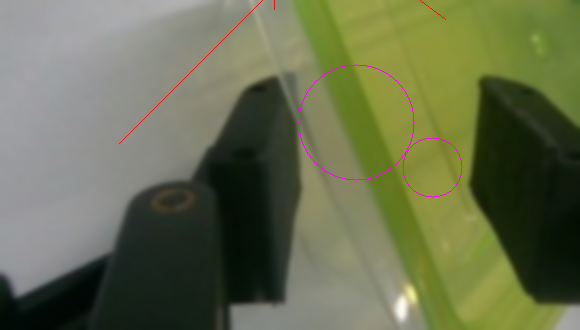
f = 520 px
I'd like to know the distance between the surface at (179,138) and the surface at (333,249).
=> 51 mm
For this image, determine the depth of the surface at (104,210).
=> 114 mm
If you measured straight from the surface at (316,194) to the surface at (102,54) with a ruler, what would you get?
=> 63 mm
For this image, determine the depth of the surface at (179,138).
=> 124 mm
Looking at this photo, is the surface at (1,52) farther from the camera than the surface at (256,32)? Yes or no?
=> no
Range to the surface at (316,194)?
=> 143 mm
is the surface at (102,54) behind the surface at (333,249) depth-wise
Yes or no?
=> no
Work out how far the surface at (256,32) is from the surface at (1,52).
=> 58 mm
